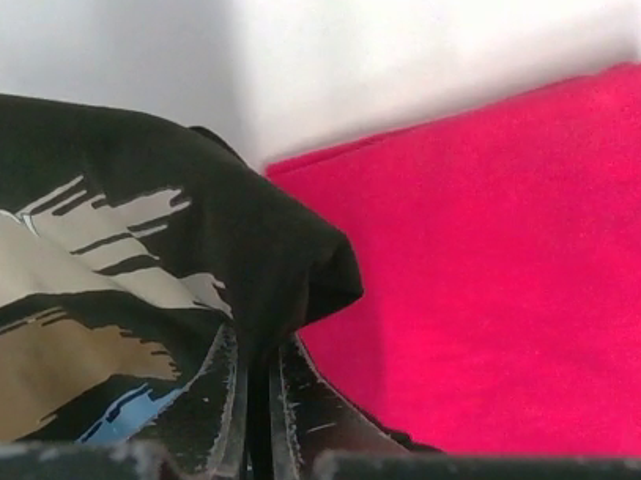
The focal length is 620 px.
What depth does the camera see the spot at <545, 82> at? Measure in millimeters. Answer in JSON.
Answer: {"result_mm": 325}
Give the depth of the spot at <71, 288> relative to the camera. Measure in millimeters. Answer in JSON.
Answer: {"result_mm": 198}
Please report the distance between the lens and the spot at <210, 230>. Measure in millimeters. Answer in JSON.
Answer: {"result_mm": 163}
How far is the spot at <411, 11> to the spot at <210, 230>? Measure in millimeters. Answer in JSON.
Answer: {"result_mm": 212}
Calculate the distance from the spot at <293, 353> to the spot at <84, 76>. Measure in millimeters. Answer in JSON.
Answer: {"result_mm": 282}
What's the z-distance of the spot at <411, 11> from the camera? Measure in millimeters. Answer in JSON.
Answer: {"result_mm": 325}
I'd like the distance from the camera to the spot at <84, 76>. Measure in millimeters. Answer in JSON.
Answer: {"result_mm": 342}
